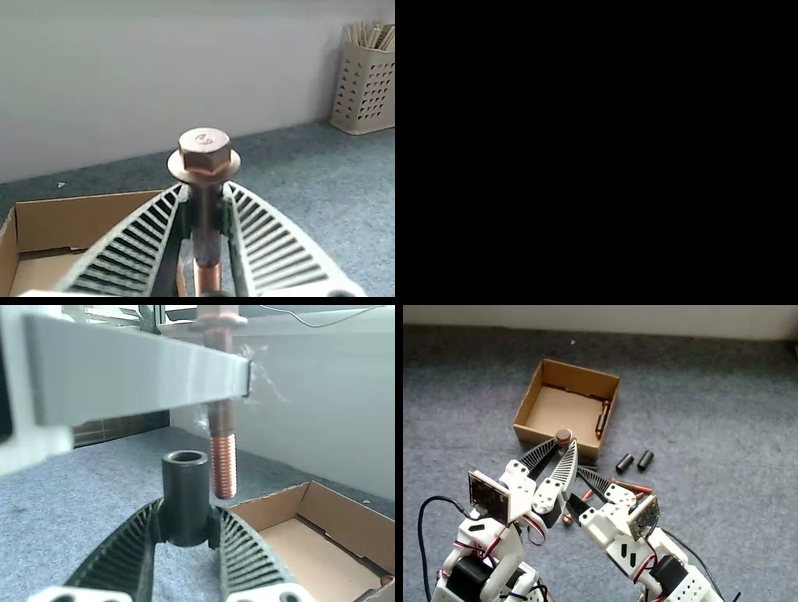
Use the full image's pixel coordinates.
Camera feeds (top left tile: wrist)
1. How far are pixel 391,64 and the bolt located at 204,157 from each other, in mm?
Approx. 616 millimeters.
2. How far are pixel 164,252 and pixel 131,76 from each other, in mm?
Approx. 430 millimeters.
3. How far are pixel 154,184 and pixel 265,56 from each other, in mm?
Approx. 274 millimeters.
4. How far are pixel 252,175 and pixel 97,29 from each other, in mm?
Approx. 286 millimeters.
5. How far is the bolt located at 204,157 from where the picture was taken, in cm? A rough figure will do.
Approx. 11 centimeters.
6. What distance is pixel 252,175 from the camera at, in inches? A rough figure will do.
Approx. 21 inches.
